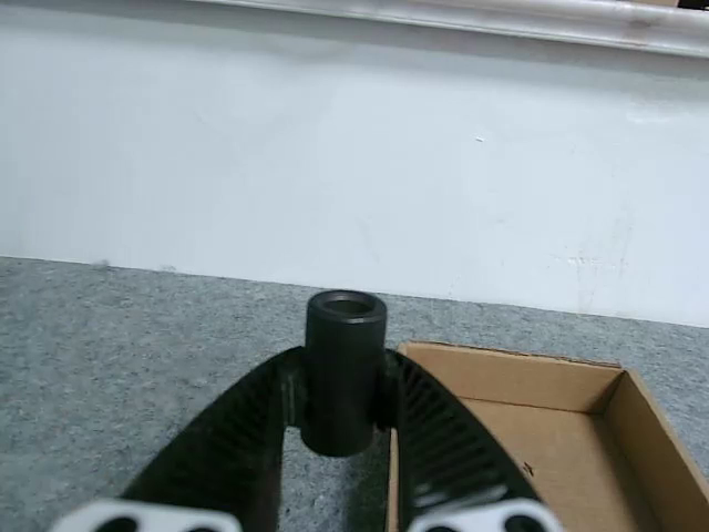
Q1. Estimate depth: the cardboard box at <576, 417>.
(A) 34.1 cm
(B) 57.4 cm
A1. (A)

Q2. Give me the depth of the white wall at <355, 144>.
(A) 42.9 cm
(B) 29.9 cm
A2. (A)

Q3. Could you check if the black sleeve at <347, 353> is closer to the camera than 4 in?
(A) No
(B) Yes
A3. (A)

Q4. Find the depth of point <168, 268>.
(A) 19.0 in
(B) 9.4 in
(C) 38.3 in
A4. (A)

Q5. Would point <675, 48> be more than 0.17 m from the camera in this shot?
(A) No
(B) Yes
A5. (B)

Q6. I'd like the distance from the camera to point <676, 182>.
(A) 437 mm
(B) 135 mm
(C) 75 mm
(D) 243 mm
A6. (A)

